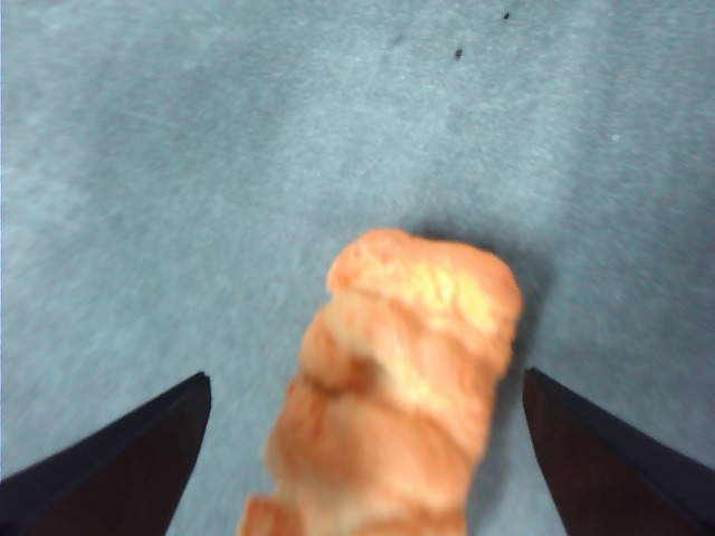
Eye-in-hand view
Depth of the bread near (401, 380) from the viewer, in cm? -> 12.8 centimeters
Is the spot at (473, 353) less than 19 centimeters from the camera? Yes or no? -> yes
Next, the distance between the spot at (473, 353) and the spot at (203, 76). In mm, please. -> 158 millimeters
